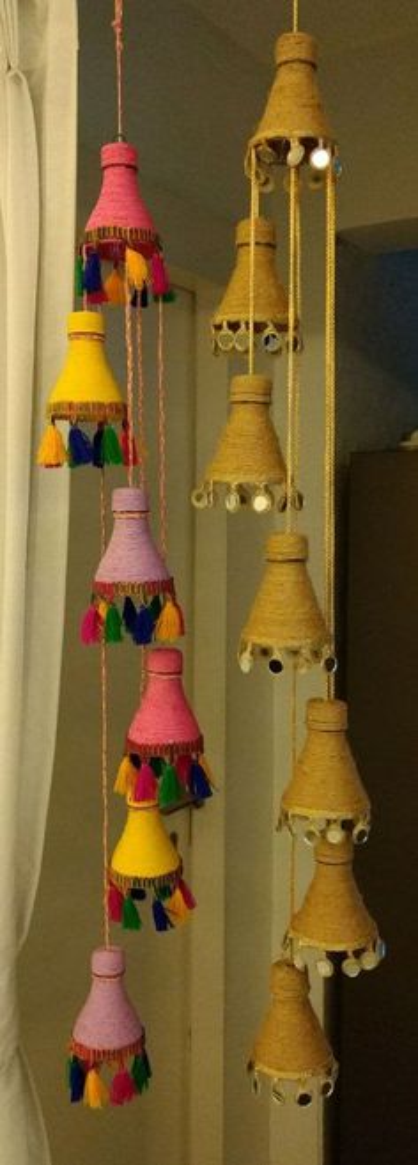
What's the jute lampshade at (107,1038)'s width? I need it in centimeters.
5.3
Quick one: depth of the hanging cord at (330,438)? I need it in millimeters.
1243
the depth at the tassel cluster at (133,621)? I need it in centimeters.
125.1
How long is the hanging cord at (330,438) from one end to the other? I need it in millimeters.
370
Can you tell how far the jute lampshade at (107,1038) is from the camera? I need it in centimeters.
128.4
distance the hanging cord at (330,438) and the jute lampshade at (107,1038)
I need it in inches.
18.2
